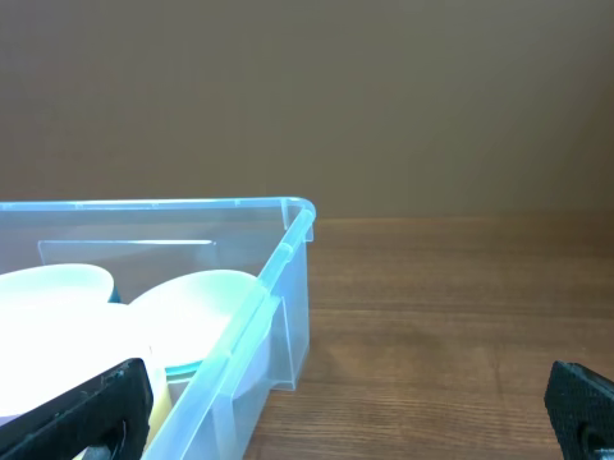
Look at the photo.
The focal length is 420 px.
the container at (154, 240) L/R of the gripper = Left
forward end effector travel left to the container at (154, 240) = 272 millimetres
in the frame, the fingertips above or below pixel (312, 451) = Above
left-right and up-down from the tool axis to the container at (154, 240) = Left 193 millimetres, down 99 millimetres
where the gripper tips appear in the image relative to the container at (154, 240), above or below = Below
